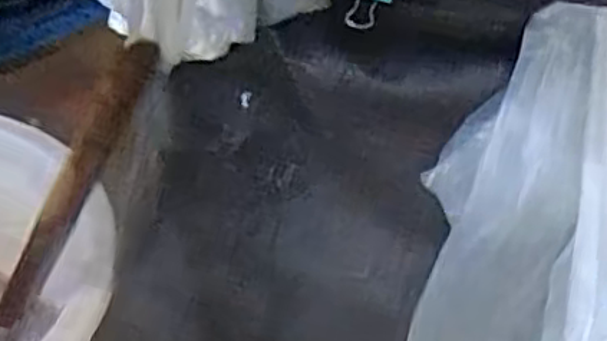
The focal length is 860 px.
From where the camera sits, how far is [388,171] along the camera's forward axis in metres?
0.563

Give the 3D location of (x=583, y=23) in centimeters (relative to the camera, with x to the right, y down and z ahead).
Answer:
(14.7, -7.7, 45.0)

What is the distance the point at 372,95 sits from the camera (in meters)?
0.531

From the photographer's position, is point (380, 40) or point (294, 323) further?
point (294, 323)

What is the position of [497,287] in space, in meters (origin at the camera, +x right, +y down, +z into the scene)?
(0.113, 0.068, 0.501)

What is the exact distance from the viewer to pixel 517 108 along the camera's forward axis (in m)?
0.459

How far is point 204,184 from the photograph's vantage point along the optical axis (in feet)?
2.095

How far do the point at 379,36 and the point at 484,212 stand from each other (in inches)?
4.72

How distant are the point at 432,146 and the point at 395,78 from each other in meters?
0.051

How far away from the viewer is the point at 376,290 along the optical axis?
619 mm

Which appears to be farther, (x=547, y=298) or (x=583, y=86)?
(x=547, y=298)

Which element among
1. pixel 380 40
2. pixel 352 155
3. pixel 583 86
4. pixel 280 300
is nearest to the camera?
pixel 583 86

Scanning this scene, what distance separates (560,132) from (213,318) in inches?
12.73

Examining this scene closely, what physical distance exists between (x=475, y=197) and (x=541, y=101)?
62mm

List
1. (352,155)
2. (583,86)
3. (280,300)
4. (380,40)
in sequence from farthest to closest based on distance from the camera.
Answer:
1. (280,300)
2. (352,155)
3. (380,40)
4. (583,86)

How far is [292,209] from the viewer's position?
0.611 metres

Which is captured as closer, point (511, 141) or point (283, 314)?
point (511, 141)

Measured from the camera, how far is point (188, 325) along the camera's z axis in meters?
0.674

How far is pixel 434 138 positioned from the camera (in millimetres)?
528

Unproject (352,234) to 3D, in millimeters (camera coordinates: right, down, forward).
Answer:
(34, 45, 605)

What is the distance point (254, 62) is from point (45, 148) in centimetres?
43.1

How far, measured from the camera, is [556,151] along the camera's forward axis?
1.509 ft

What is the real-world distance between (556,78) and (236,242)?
278mm
